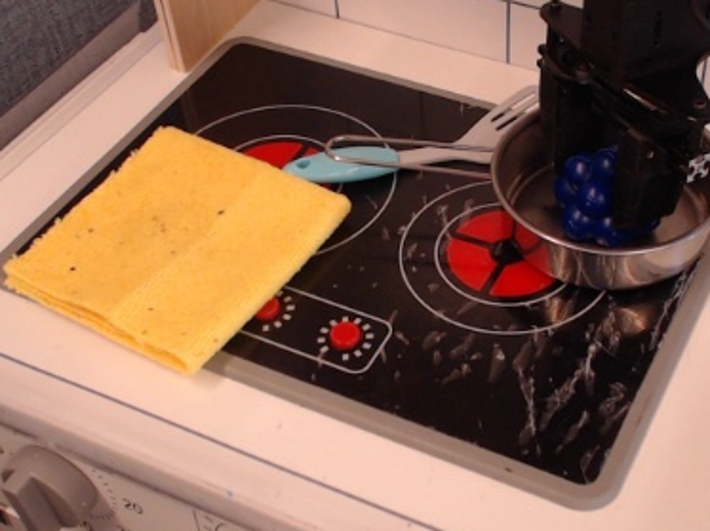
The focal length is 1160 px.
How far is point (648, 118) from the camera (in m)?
0.45
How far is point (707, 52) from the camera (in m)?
0.45
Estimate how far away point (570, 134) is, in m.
0.49
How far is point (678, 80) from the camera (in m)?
0.43
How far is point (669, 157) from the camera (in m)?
0.43
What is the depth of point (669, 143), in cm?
43.3
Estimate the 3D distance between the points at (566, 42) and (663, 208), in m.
0.08
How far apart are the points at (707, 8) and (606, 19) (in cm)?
4.0
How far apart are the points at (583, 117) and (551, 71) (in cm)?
2.9
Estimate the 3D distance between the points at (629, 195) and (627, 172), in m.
0.01
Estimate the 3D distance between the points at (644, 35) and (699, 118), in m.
0.04
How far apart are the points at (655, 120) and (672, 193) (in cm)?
4.2
